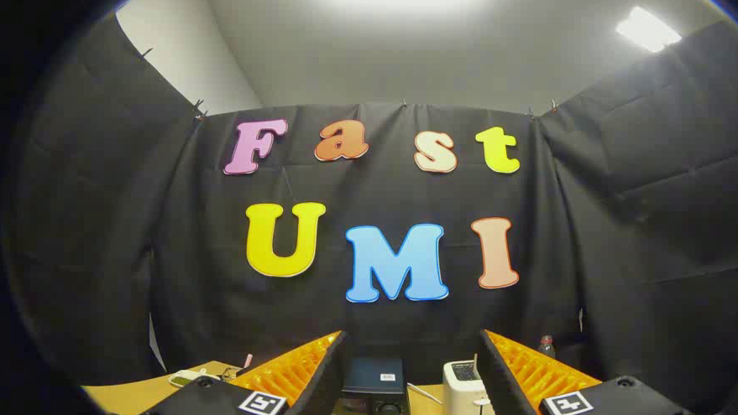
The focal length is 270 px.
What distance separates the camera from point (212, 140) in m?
1.301

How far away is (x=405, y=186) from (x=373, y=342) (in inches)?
26.97

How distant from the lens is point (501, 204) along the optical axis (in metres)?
1.021

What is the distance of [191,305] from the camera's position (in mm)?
902

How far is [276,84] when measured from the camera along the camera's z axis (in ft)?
9.922

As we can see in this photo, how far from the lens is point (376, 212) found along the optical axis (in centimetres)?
104.4

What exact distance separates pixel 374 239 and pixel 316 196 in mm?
314

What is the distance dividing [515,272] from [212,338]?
4.033 feet

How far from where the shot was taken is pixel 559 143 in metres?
1.000

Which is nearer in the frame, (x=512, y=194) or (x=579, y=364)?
(x=579, y=364)

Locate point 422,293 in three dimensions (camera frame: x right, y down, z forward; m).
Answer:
(0.177, 0.339, 0.885)

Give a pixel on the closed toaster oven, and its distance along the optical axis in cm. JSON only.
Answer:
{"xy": [371, 402], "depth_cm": 36.1}

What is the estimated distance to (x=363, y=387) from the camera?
40.2 cm

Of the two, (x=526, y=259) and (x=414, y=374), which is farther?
(x=526, y=259)

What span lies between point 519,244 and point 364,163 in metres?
0.738

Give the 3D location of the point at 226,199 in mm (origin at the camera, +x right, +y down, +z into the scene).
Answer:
(-644, -55, 1119)

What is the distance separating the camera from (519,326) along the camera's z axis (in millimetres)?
801

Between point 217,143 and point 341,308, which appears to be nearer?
point 341,308
